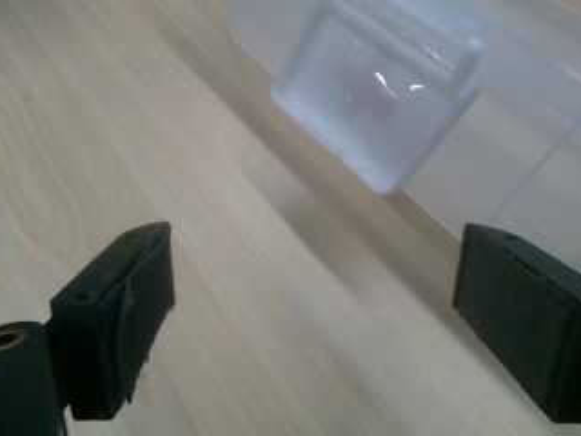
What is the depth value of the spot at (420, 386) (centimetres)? 16.1 cm
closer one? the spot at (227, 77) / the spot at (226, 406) The spot at (226, 406)
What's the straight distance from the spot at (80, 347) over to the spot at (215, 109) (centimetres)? 18.9 cm
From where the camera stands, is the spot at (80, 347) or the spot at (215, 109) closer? The spot at (80, 347)
